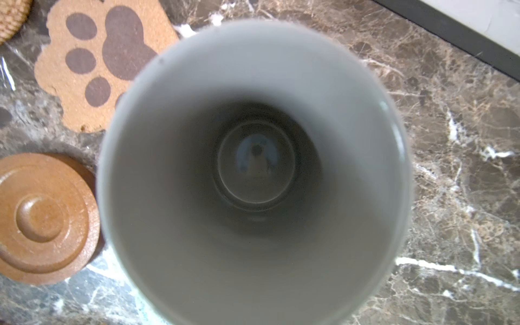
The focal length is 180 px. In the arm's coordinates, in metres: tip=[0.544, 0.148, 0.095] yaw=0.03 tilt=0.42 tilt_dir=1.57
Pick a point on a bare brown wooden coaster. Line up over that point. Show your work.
Bare brown wooden coaster: at (49, 213)
Where the gripper would land: (256, 216)
Offset right in the picture ≈ -0.184 m
Offset up in the picture ≈ 0.006 m
Picture right, in the arm's axes = (cos(yaw), sin(yaw)) = (cos(0.03), sin(0.03)) = (1.000, 0.030)
Picture up, in the arm's axes = (-sin(yaw), cos(yaw)) = (-0.030, 1.000)
Move = offset right · picture right + offset up · picture up = -0.184 · (1.000, 0.030) + 0.006 · (-0.030, 1.000) = (-0.184, 0.000) m
New position = tip + move = (0.544, 0.148) + (-0.184, 0.000) = (0.360, 0.148) m
Distance to move = √((-0.184)² + 0.000²) = 0.184 m
Lined up before the move (within 0.02 m)? 0.184 ≥ 0.02, so no
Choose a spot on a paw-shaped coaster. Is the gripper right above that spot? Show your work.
Paw-shaped coaster: at (109, 36)
Where the gripper would land: (256, 216)
Offset right in the picture ≈ -0.122 m
Offset up in the picture ≈ 0.146 m
Picture right, in the arm's axes = (cos(yaw), sin(yaw)) = (cos(0.03), sin(0.03)) = (1.000, 0.030)
Picture up, in the arm's axes = (-sin(yaw), cos(yaw)) = (-0.030, 1.000)
Move = offset right · picture right + offset up · picture up = -0.122 · (1.000, 0.030) + 0.146 · (-0.030, 1.000) = (-0.126, 0.142) m
New position = tip + move = (0.544, 0.148) + (-0.126, 0.142) = (0.418, 0.290) m
Distance to move = √((-0.126)² + 0.142²) = 0.190 m
Lined up (within 0.02 m)? 0.190 ≥ 0.02, so no
